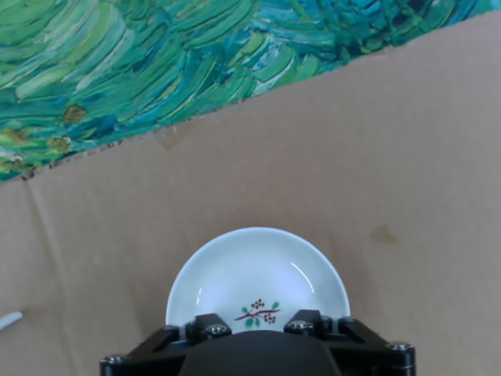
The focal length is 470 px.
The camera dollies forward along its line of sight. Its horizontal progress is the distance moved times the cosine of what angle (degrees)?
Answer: 88
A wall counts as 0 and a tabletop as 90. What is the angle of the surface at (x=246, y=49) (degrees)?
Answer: 89
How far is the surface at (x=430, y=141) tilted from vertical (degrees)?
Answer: 90
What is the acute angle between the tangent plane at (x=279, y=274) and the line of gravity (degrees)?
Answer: 84
